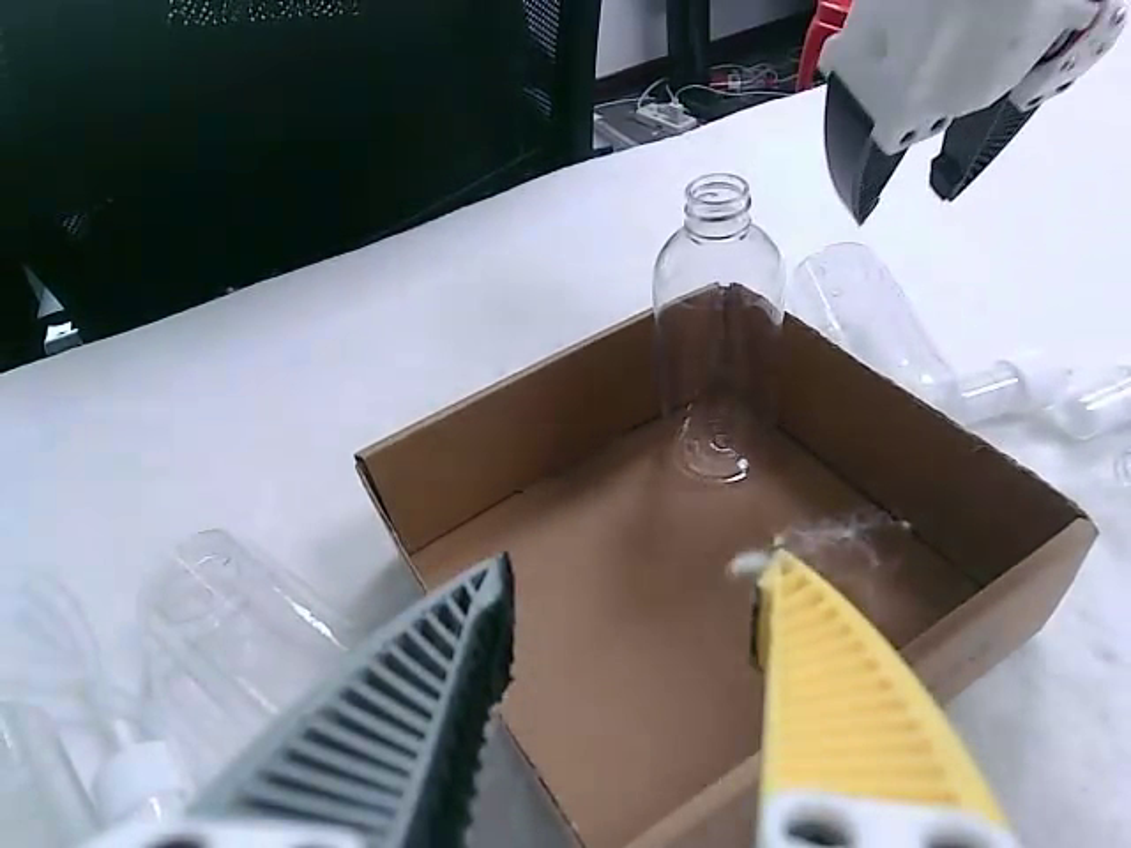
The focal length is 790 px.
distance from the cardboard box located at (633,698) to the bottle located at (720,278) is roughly 5 inches
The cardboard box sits 10 inches from the camera.
